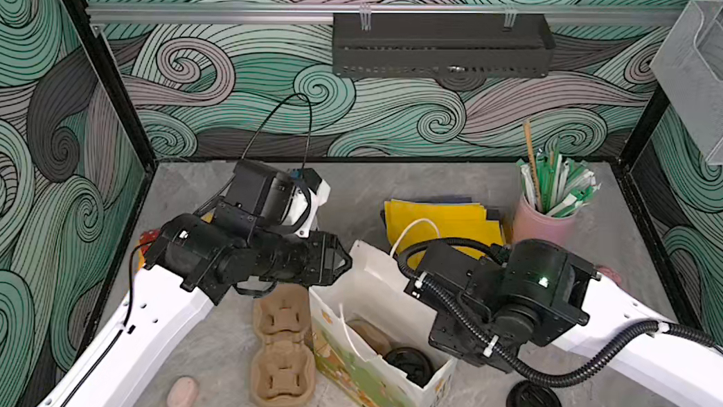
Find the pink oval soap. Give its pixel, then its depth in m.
(182, 393), 0.848 m
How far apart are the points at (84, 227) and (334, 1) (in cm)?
66.7
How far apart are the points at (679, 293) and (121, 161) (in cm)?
125.7
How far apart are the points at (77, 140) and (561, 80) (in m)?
1.007
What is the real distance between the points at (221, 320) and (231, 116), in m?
0.475
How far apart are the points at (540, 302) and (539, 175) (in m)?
0.589
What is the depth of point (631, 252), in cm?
105.8
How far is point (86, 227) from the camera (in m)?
1.017
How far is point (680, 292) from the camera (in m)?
1.056
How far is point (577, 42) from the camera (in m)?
1.035
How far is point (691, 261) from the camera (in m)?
1.046
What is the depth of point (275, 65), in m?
1.090
